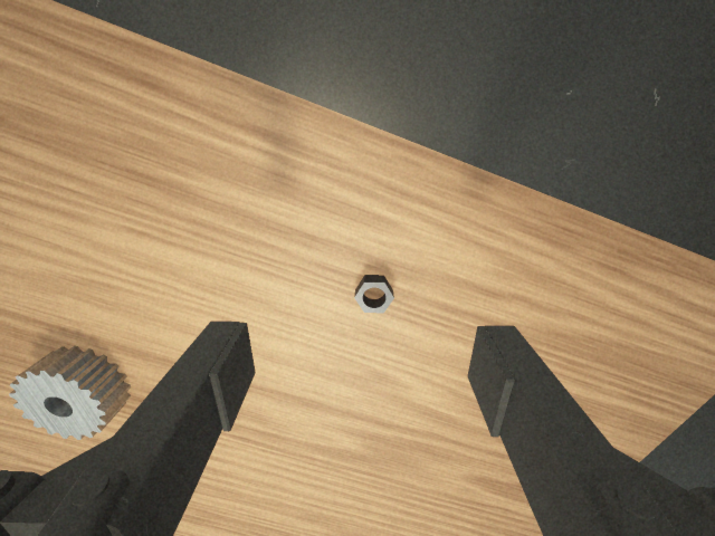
If you measured straight from the spot at pixel (215, 519) to the gear located at (74, 384) with a ruler, what would you get? Round it. Write numbers in words.
Sixteen centimetres.

Give the depth of the nut located at (374, 303) relative to the camera. Round it. Write numbers in words.
Fifteen centimetres.

Say which is nearer to the lens: the spot at pixel (215, 519) or the spot at pixel (341, 370).
The spot at pixel (341, 370).

